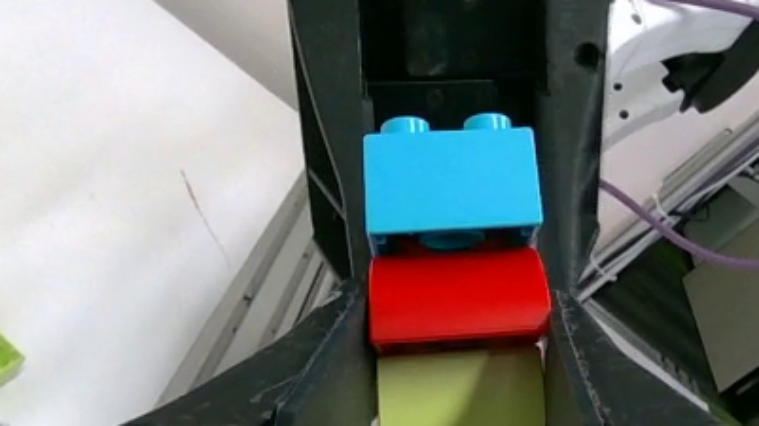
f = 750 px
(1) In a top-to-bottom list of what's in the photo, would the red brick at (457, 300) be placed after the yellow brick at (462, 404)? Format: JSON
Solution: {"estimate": "no"}
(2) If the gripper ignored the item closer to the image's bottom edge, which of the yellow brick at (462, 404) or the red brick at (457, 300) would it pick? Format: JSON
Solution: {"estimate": "the red brick"}
